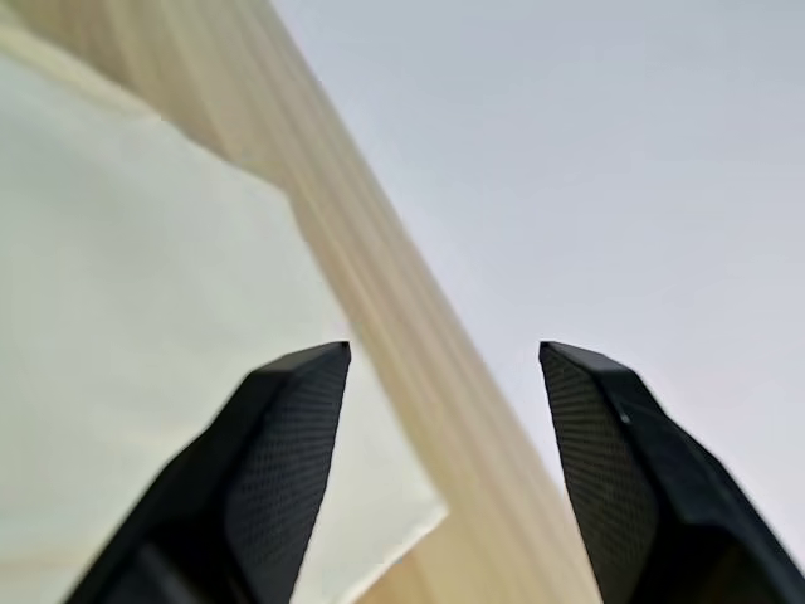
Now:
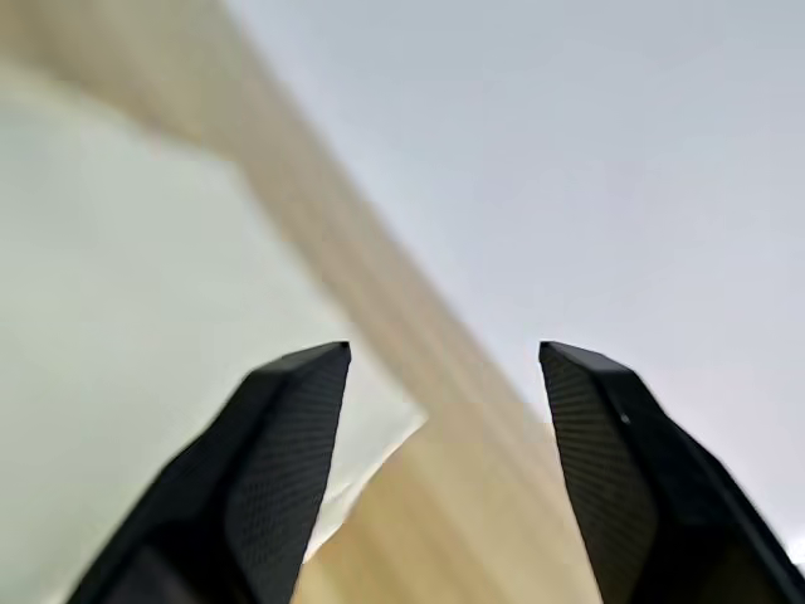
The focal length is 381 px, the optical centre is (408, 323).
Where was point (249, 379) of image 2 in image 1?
on the gripper
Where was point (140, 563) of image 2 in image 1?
on the gripper
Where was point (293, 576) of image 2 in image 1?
on the gripper
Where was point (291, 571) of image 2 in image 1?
on the gripper
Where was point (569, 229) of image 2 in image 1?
[617, 304]
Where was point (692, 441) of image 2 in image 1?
on the gripper
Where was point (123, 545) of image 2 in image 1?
on the gripper
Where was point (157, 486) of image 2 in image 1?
on the gripper
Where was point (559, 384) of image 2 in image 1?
on the gripper
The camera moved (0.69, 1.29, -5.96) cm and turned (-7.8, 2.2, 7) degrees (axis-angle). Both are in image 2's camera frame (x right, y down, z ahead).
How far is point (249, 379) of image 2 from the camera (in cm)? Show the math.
In image 1: it moves with the camera, so can't triangulate
Estimated depth ≈ 7.0 cm
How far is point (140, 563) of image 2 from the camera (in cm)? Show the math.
In image 1: it moves with the camera, so can't triangulate
Estimated depth ≈ 4.7 cm
